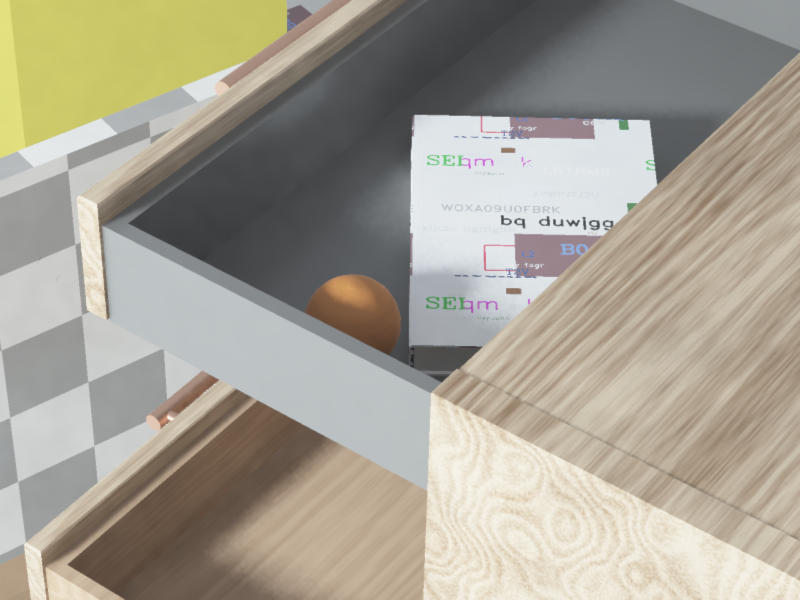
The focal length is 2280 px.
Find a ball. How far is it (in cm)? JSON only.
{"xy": [358, 310], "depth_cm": 98.5}
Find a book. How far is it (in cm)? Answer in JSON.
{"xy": [507, 218], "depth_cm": 106.9}
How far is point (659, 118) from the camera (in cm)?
116.3
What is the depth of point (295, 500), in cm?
131.5
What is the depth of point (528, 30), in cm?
122.1
